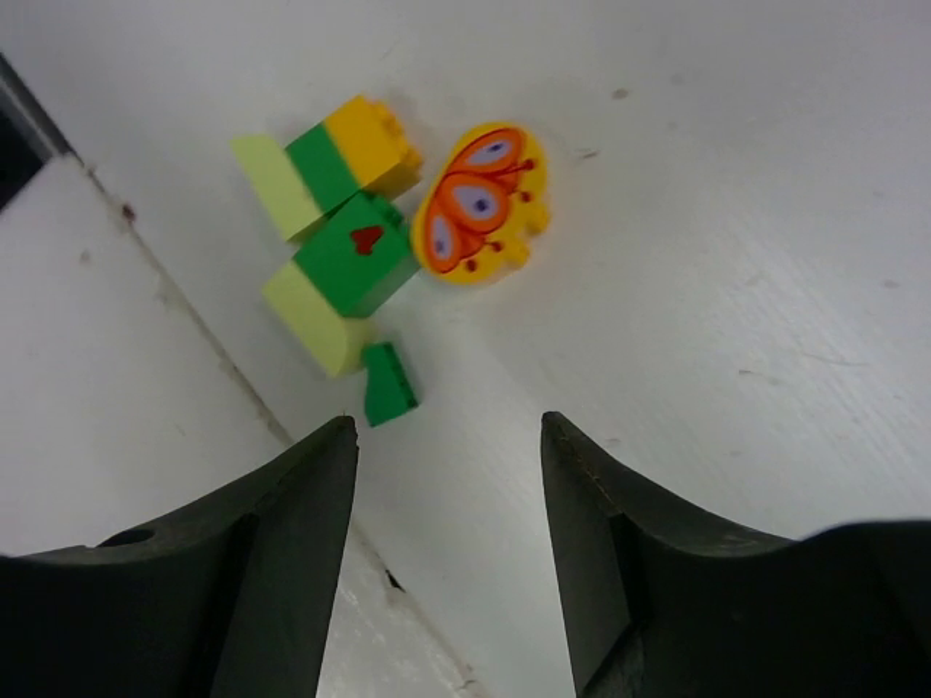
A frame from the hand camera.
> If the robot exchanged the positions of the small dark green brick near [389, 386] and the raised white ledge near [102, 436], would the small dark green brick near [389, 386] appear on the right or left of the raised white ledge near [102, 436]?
left
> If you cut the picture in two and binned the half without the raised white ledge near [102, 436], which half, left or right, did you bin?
right
